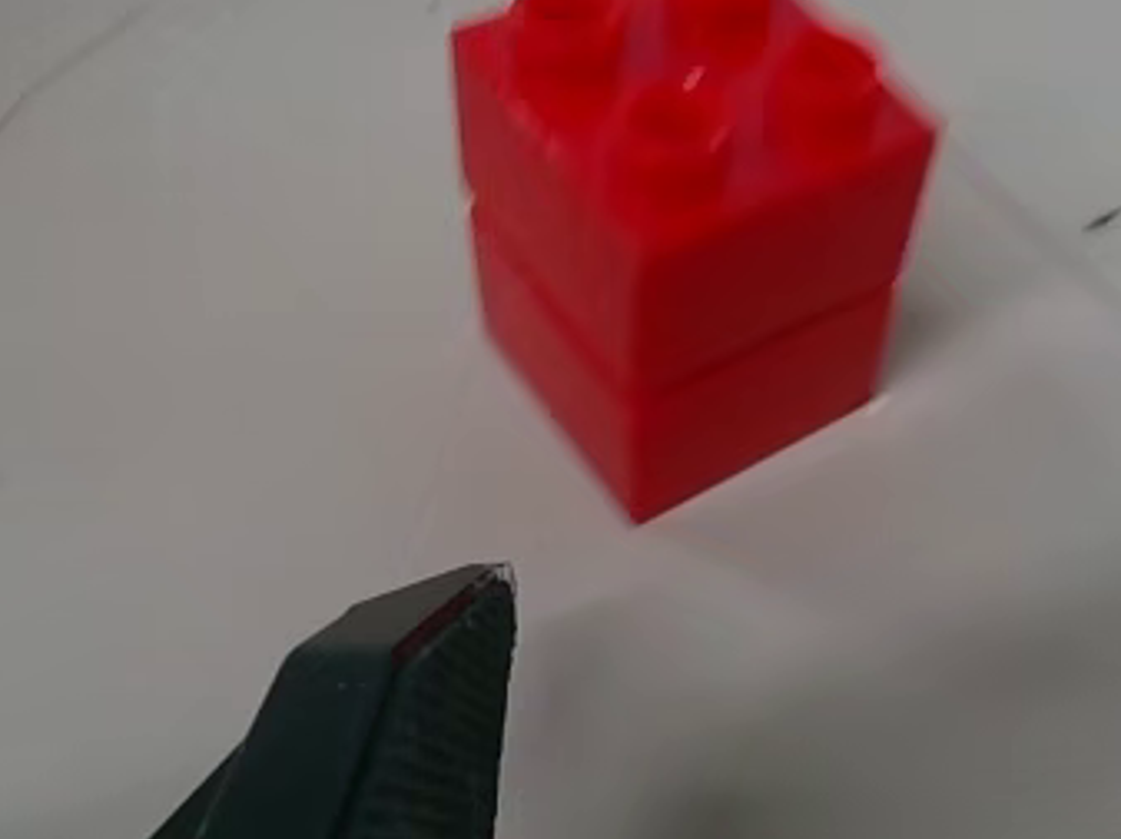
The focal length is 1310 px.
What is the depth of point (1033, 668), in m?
0.133
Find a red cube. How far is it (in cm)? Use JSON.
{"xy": [691, 157], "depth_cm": 11.1}
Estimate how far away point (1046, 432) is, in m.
0.152
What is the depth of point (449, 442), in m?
0.145
